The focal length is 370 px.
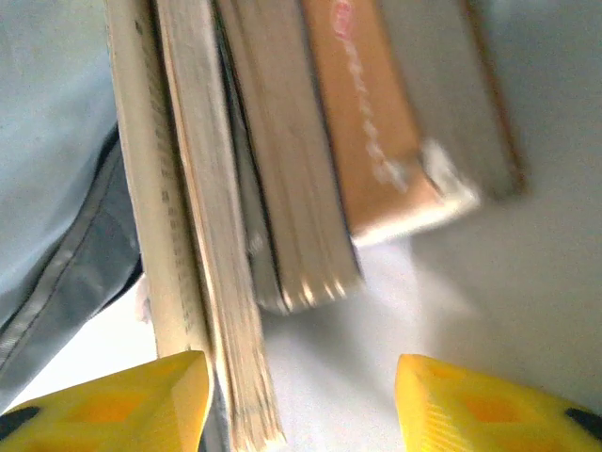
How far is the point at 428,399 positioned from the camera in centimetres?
7.1

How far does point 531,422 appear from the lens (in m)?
0.061

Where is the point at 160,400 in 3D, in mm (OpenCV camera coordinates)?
(-26, 31, 67)

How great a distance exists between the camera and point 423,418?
74mm

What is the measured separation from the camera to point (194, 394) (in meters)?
0.083

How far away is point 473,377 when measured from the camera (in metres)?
0.076

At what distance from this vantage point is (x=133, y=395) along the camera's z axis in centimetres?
7.0

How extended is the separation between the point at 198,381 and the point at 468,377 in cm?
6.0

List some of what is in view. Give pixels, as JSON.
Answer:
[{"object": "books", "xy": [232, 187]}]

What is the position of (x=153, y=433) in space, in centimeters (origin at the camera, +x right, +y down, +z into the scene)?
(-2.5, 3.5, 6.3)

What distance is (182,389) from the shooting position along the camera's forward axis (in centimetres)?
7.6

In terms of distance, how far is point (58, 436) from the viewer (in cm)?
5.8
